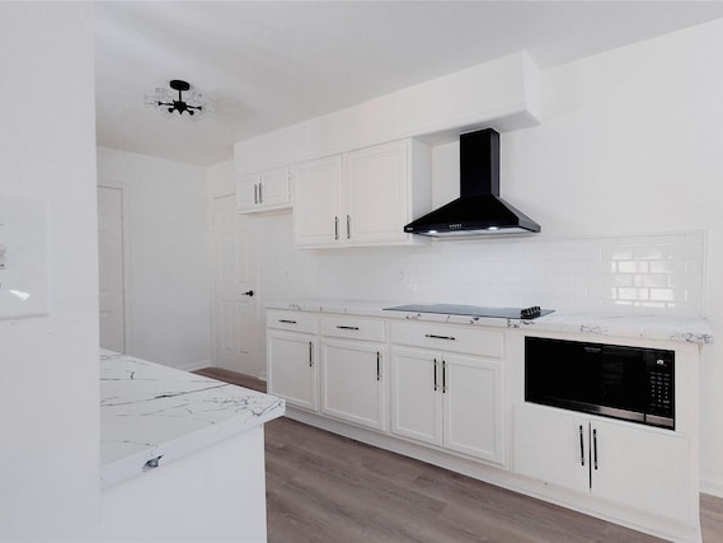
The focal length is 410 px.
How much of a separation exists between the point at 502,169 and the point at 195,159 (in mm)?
3539

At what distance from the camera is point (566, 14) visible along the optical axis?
2.05 meters

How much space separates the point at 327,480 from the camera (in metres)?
2.44

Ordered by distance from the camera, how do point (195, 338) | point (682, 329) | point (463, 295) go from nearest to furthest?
1. point (682, 329)
2. point (463, 295)
3. point (195, 338)

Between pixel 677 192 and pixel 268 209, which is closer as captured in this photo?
pixel 677 192

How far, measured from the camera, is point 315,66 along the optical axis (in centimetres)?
258

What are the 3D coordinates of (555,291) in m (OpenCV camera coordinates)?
(1.26, 0.13, 2.63)

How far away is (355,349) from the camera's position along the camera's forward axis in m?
2.91

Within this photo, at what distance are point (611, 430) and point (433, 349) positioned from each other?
1001 mm

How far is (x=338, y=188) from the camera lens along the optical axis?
329 centimetres

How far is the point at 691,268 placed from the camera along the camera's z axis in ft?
7.26

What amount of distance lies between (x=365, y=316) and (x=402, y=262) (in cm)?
68

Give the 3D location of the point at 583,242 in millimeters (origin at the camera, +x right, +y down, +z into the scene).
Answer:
(1390, -182, 2528)

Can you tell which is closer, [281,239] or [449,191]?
[449,191]

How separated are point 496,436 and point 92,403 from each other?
7.36ft

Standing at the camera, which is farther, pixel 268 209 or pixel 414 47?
pixel 268 209

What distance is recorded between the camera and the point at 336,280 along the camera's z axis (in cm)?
379

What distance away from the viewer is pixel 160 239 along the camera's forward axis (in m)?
4.69

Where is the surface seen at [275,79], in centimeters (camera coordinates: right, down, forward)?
(-58, -128, 276)

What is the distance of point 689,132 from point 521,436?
1.92 meters

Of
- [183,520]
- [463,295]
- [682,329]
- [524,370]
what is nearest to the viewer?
[183,520]

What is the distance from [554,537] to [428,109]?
8.33 feet

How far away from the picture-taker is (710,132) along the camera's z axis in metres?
2.18
